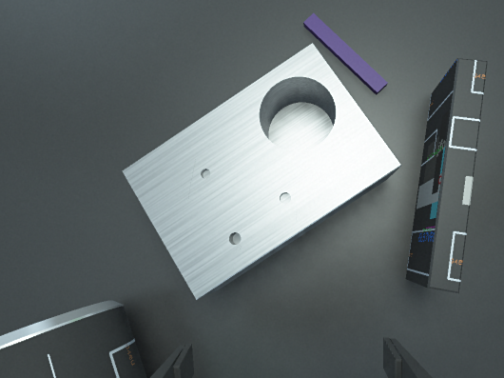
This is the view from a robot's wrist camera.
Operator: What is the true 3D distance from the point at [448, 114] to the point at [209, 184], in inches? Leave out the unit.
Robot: 4.7
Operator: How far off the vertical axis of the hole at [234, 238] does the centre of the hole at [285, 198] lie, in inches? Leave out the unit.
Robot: 1.2
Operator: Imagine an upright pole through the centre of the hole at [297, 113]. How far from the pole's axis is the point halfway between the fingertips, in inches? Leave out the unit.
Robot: 4.3
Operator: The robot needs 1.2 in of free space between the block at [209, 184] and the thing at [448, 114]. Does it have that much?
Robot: No
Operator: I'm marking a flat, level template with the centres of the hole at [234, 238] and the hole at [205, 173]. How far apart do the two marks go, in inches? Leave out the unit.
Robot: 1.4
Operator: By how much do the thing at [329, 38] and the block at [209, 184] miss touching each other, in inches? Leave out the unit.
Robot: 0.7
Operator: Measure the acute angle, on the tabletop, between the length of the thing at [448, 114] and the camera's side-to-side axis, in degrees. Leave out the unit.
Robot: 79
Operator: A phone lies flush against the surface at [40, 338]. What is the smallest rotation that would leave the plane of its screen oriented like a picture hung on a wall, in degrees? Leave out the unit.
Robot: 51
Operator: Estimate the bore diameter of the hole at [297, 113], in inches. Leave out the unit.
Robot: 1.5
